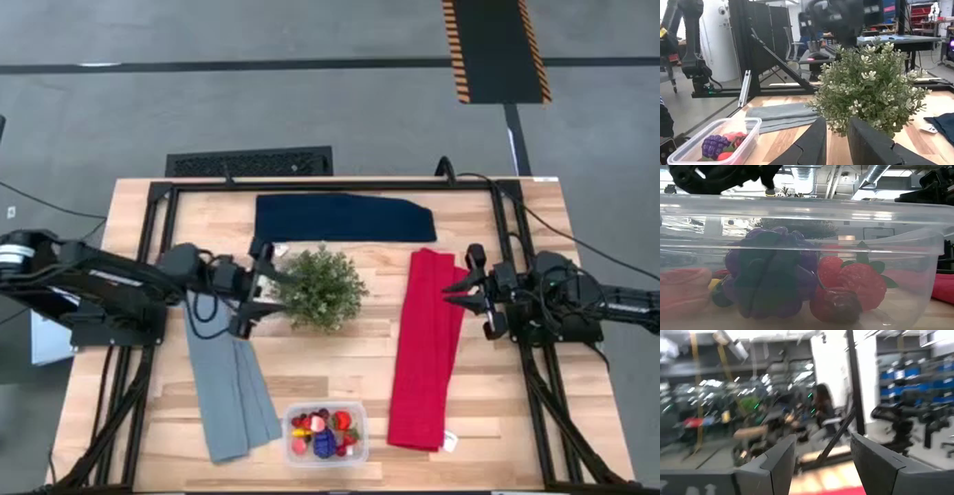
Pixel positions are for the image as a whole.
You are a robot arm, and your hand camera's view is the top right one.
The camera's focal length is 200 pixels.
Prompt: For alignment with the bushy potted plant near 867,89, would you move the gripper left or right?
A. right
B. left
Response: A

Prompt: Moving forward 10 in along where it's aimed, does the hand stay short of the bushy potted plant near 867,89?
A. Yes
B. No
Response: B

